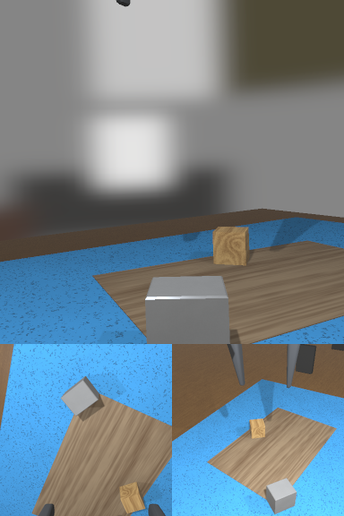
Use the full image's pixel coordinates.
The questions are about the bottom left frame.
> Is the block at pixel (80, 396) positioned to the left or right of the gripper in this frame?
Left.
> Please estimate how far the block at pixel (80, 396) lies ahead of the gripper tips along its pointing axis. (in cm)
23 centimetres.
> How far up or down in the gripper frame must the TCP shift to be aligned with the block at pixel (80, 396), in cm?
Up by 3 centimetres.
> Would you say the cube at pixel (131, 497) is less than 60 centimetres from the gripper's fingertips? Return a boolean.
True
